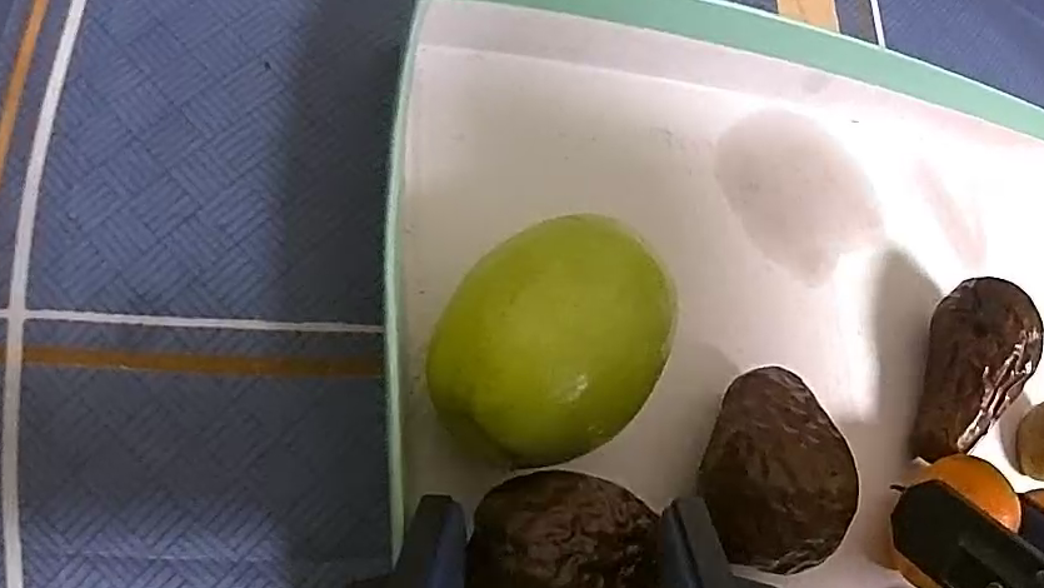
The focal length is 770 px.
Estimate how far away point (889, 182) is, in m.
0.213
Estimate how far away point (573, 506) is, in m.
0.121
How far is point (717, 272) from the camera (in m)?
0.178
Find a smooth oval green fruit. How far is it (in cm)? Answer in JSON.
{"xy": [547, 352], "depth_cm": 11.9}
